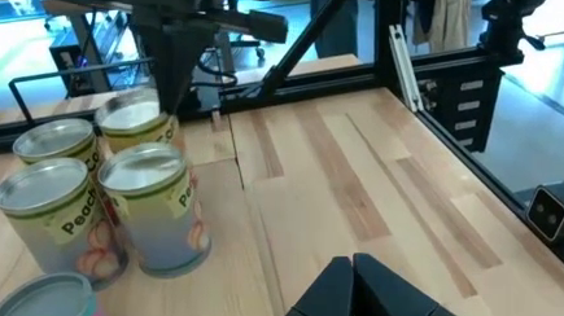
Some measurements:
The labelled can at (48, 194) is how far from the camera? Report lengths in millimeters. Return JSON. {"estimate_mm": 315}
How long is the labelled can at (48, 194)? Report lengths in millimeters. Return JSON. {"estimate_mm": 100}
